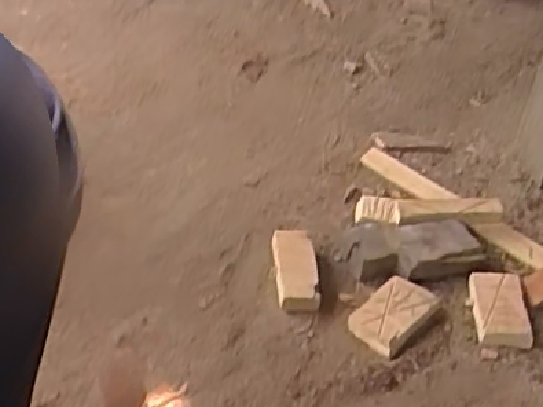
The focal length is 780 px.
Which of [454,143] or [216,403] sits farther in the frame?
[454,143]

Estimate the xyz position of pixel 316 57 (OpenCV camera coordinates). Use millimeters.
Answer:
(75, -241, 1278)

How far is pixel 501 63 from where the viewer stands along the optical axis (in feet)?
4.171

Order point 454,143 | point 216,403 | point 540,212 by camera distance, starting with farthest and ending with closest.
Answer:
point 454,143
point 540,212
point 216,403

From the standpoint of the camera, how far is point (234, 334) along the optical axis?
79.3 cm

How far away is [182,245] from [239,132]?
22.1cm

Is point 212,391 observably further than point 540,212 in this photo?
No

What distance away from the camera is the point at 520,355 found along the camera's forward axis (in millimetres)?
806

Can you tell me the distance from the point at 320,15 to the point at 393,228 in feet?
1.890

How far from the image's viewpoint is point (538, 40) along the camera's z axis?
1.257 metres

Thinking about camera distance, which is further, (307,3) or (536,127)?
(307,3)

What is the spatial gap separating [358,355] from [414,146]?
1.262 ft

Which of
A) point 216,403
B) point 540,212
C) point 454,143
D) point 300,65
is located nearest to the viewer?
point 216,403

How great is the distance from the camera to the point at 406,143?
1.087 metres

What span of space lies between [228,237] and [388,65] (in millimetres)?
498

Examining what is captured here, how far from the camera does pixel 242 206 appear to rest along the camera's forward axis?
97.1 centimetres

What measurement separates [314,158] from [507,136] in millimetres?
278

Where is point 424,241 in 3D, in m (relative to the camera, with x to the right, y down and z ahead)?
(0.174, 0.043, 0.881)

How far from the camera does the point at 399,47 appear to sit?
4.294 ft

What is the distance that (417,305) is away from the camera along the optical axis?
2.738 ft

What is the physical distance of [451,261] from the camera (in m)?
0.879

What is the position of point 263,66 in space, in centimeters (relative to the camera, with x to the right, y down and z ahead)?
(-1.3, -21.1, 119.8)

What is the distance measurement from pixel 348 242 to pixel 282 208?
0.384ft
